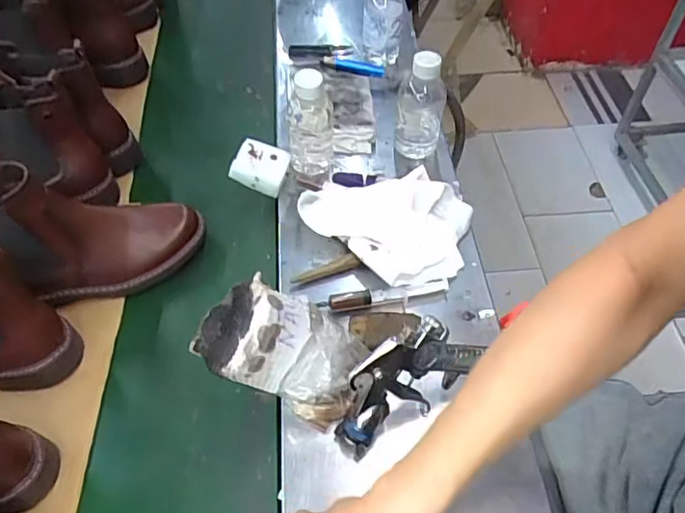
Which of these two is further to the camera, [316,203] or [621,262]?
[316,203]

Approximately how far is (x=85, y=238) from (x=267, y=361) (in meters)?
0.296

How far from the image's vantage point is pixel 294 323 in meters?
0.432

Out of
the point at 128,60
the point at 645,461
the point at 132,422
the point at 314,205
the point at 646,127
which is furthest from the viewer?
the point at 646,127

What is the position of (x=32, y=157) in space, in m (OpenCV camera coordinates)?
(-0.360, -0.114, 0.639)

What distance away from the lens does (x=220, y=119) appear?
2.740 feet

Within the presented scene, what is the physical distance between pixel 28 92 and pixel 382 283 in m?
0.446

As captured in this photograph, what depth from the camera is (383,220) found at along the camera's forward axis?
1.993 ft

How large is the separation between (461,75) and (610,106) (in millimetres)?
637

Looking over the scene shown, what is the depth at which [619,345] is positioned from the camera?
1.040 ft

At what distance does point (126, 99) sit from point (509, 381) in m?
0.776

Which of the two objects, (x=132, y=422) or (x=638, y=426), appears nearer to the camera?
(x=638, y=426)

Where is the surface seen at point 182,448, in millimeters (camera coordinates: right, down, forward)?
(-154, 186, 512)

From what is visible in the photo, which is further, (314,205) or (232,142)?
(232,142)

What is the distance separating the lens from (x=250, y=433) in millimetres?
516

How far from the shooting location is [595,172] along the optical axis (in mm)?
1865

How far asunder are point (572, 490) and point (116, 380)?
0.454 m

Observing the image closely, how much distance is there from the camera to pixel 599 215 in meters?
1.783

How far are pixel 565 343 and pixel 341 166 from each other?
0.451m

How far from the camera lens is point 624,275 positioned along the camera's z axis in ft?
1.018

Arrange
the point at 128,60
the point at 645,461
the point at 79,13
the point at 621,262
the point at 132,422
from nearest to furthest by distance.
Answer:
the point at 621,262 < the point at 645,461 < the point at 132,422 < the point at 79,13 < the point at 128,60

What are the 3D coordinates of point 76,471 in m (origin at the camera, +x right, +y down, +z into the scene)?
(-0.249, 0.202, 0.500)

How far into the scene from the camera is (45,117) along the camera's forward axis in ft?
2.017
